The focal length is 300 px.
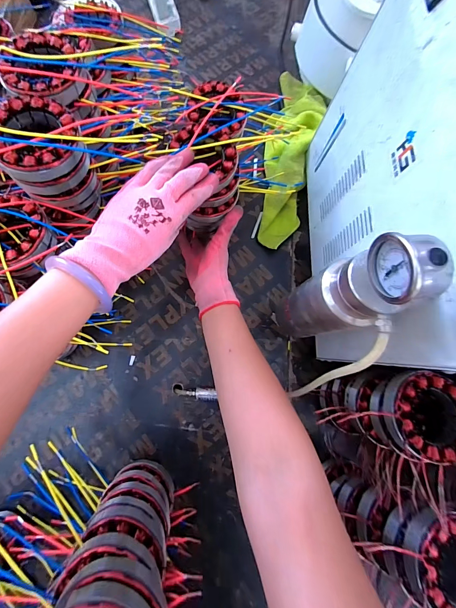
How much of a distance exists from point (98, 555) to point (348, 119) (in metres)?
0.531

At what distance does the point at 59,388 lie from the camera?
48.8cm

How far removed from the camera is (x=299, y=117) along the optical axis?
531 mm

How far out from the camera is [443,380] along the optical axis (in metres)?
0.367

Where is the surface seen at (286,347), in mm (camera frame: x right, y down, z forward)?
(92, 66, 531)

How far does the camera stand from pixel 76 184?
12.22 inches

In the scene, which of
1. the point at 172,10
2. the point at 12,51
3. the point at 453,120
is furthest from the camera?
the point at 172,10

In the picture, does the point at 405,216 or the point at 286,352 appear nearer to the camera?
the point at 405,216

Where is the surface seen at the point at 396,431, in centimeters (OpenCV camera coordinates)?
(17.0, 12.7, 35.7)

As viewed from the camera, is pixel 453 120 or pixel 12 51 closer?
pixel 453 120

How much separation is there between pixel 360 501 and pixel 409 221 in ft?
1.090

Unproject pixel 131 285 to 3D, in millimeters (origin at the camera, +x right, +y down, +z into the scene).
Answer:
(-178, -37, 520)

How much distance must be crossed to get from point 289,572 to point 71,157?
377 millimetres

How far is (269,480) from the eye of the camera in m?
0.277

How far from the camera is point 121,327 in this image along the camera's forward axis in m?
0.514

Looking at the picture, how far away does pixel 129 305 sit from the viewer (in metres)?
0.516

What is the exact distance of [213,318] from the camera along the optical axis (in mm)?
376

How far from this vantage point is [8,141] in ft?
0.797

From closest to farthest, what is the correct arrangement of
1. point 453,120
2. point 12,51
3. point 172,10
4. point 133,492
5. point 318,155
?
point 453,120
point 12,51
point 133,492
point 318,155
point 172,10

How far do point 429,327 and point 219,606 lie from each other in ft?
1.571

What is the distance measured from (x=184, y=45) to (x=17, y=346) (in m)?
0.744

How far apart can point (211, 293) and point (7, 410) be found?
0.247 meters

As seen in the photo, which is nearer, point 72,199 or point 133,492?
point 72,199
